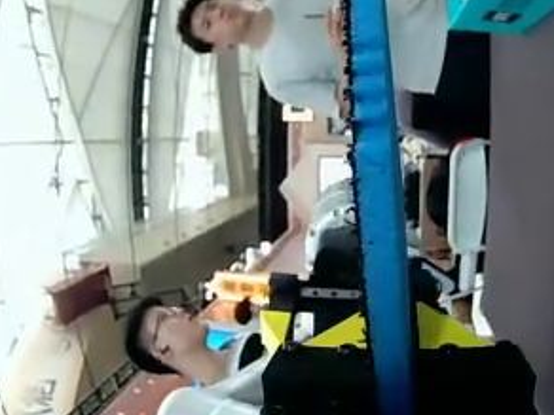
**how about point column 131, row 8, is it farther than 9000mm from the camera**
no

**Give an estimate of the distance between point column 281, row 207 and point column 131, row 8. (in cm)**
approximately 474.4cm

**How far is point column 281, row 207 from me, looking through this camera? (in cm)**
approximately 811.3cm

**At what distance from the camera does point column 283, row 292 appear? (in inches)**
approximately 11.7in

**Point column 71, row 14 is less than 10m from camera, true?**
yes

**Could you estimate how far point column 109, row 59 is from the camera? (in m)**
approximately 5.676m

